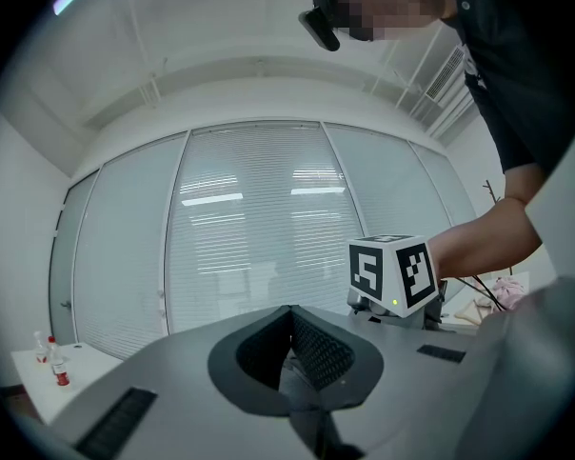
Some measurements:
Q1. Report the depth value at the blinds near <262, 258>.
A1. 68.2 cm

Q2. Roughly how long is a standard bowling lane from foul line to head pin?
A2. About 18 metres (60 feet)

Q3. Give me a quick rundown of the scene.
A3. It's a white room with tall windows covered by closed blinds, seen from low over a grey table. On the right, a person in a dark top is reaching in toward a device topped by a block with black and white markers. The gripper's dark jaws are at the bottom centre, and bottles stand on a white surface to the left.

Q4. depth from camera for pixel <319, 267>
A4. 69.0 cm

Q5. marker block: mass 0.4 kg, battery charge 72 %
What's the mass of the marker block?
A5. The marker block's mass is 0.4 kg.

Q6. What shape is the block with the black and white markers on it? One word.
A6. Cube

Q7. I'm wondering how far pixel <276, 104> is from the blinds near <262, 258>.
A7. 142.7 cm

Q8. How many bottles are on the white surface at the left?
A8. There are two bottles on it.

